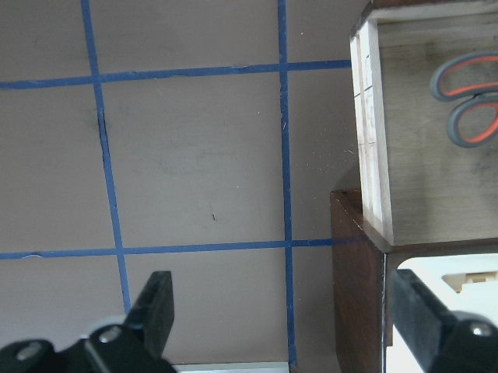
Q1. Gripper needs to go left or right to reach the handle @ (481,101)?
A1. Right.

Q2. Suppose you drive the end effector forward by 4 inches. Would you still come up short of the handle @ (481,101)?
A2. Yes.

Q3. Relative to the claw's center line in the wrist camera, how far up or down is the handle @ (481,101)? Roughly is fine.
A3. Up 3 inches.

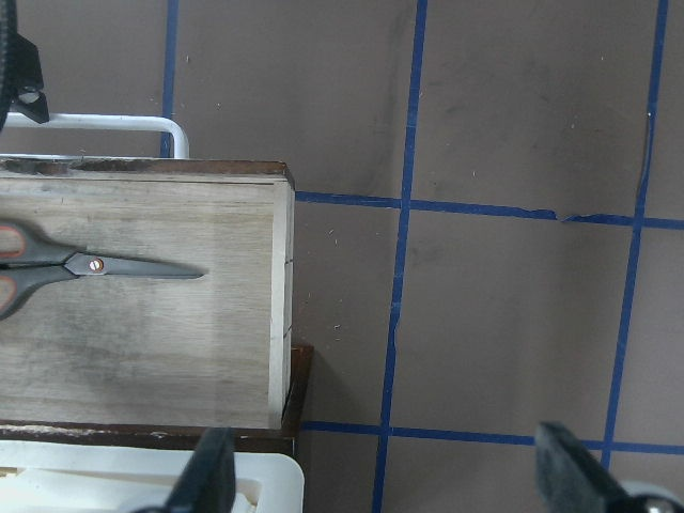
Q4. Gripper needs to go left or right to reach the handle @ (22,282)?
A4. Left.

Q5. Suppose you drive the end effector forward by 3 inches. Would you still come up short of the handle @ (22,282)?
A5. Yes.

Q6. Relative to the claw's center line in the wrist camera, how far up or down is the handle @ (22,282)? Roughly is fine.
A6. Up 1 inch.

